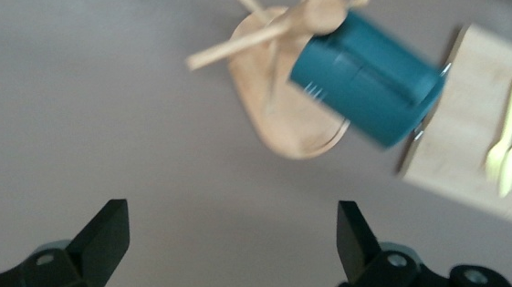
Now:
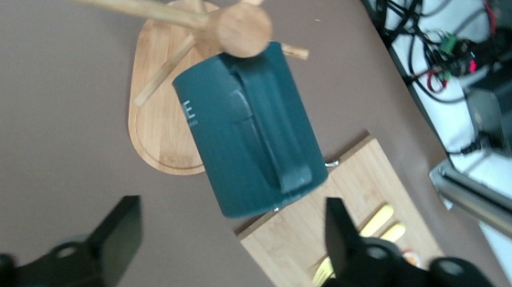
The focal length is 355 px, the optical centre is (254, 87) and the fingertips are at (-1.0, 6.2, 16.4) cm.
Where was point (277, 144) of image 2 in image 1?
[391, 75]
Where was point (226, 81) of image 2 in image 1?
[327, 54]
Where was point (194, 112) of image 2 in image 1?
[320, 87]
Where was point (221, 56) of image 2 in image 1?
[313, 39]
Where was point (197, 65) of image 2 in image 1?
[302, 55]
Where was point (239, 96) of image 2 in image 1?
[341, 60]
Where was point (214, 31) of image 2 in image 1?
[302, 25]
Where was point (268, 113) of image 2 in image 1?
[373, 56]
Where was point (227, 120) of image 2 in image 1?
[345, 81]
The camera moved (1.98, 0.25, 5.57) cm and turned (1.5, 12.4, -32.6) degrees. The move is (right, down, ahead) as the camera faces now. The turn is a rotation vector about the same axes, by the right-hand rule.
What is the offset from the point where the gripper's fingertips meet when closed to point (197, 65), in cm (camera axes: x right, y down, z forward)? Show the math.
In image 1: (302, 55)
Lens distortion: small
Without the rotation = (302, 55) rotated by (-1.5, -12.4, 32.6) degrees = (236, 74)
Shift in x = 236 - 197 = 39 px
Pixels from centre = 236 - 254 = -18 px
Depth = (focal length × move right - pixels from centre × move ahead) / shift = (355 × 1.98 - (-18) × 5.57) / 39 = (702.9 - (-100.26)) / 39 = 803.16 / 39 = 20.6 cm
Right of the camera = (x - centre x) × depth / focal length = (197 - 254) × 20.6 / 355 = -3.3 cm
Down from the camera = (y - centre y) × depth / focal length = (65 - 87) × 20.6 / 355 = -1.3 cm
Offset = (right, down, depth) - fingertips = (-3.3, -1.3, 20.6) - (-1.0, 6.2, 16.4) = (-2.3, -7.5, 4.2) cm
Between the fingers? no
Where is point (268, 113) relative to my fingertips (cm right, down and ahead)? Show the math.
In image 1: (373, 56)
Lens distortion: small
Without the rotation = (373, 56) rotated by (-1.5, -12.4, 32.6) degrees = (292, 111)
Shift in x = 292 - 268 = 24 px
Pixels from centre = 292 - 254 = 38 px
Depth = (focal length × move right - pixels from centre × move ahead) / shift = (355 × 1.98 - 38 × 5.57) / 24 = (702.9 - 211.66) / 24 = 491.24 / 24 = 20.5 cm
Right of the camera = (x - centre x) × depth / focal length = (268 - 254) × 20.5 / 355 = 0.8 cm
Down from the camera = (y - centre y) × depth / focal length = (113 - 87) × 20.5 / 355 = 1.5 cm
Offset = (right, down, depth) - fingertips = (0.8, 1.5, 20.5) - (-1.0, 6.2, 16.4) = (1.8, -4.7, 4.1) cm
Between the fingers? no
